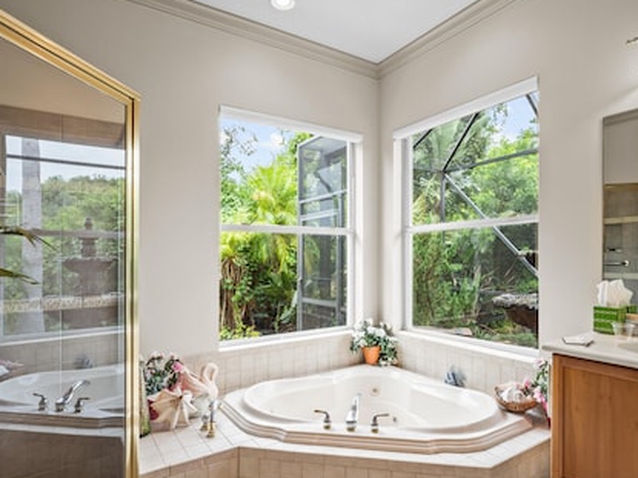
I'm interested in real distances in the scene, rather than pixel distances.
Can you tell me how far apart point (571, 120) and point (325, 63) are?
1.82 m

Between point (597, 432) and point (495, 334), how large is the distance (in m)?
1.15

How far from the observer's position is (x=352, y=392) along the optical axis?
9.92 feet

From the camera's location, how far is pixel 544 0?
2430 mm

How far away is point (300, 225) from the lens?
3347 mm

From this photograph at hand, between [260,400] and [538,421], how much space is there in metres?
1.63

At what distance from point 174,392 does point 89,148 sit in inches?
54.0

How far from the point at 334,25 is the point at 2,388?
2.76 meters

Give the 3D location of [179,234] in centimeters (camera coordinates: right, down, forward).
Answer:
(-89, -2, 272)

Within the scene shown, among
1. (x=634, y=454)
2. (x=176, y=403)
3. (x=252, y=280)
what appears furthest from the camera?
(x=252, y=280)

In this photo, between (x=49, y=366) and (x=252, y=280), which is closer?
(x=49, y=366)

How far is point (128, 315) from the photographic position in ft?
6.41

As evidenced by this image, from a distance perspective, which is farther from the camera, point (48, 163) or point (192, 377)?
point (192, 377)

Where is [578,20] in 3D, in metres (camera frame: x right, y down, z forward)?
(1.41, -1.17, 2.28)

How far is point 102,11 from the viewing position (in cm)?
255

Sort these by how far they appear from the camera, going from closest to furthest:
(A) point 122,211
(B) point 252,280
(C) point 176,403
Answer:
(A) point 122,211 < (C) point 176,403 < (B) point 252,280

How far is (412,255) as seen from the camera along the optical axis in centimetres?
343

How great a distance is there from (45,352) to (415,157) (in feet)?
9.30

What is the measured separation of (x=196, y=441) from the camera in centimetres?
215

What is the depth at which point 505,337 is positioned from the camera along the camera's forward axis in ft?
9.01

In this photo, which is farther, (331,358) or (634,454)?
(331,358)

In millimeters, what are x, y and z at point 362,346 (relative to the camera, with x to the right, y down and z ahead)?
(347, 862, 3298)

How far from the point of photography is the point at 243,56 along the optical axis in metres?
3.00
